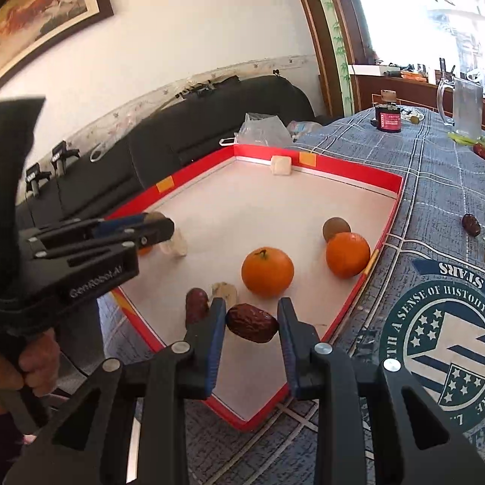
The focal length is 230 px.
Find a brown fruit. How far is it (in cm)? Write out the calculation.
Pixel: (247, 320)
Edge pixels: (244, 338), (258, 308)
Size in the image = √((258 − 244)² + (338 − 308)²) = 33 px
Physical size ≈ 1.7 cm
Depth = focal length × physical size / size in the image = 230 × 1.7 / 33 = 11.8 cm
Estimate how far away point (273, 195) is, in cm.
25.0
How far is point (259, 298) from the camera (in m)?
0.157
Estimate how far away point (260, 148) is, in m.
0.308
